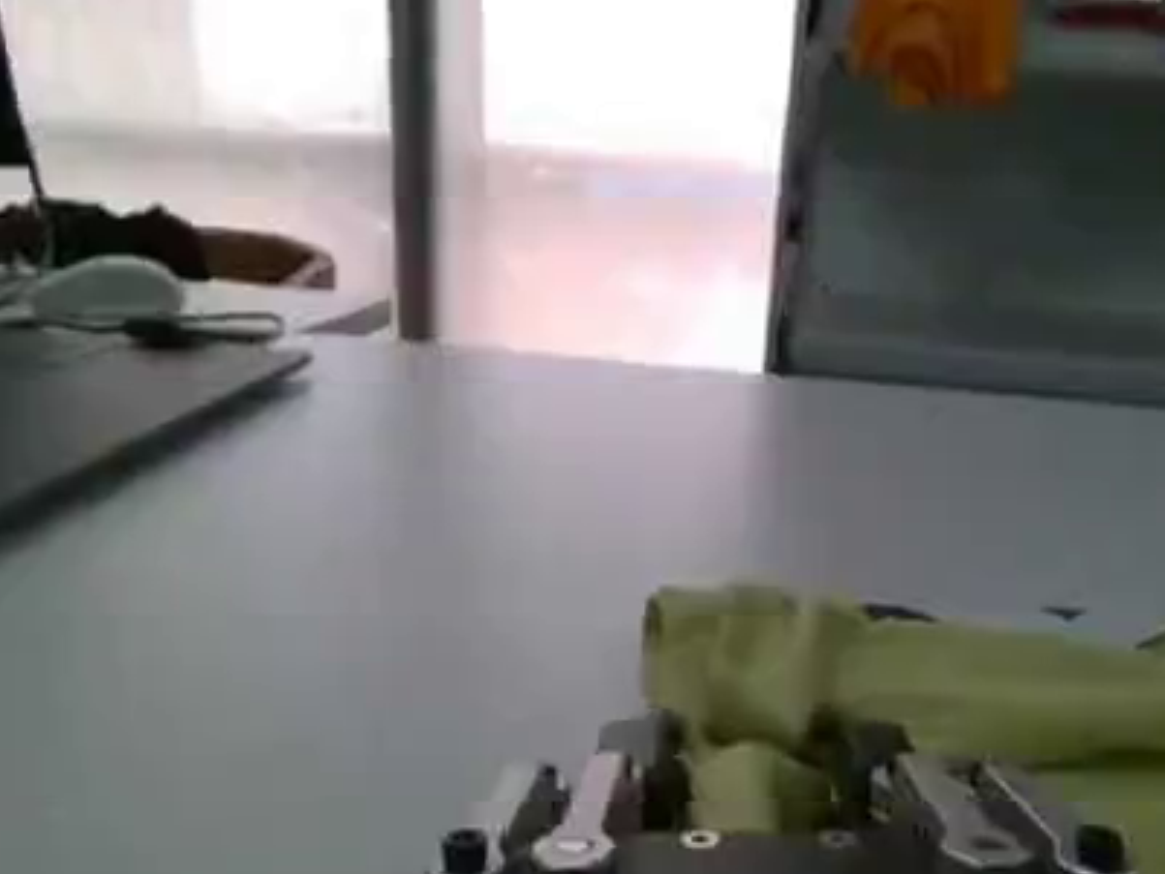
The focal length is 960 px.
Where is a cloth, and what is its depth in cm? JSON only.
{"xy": [934, 36], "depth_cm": 104.6}
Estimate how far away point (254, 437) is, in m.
0.440
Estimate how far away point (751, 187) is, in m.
1.682
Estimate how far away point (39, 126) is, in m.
1.820
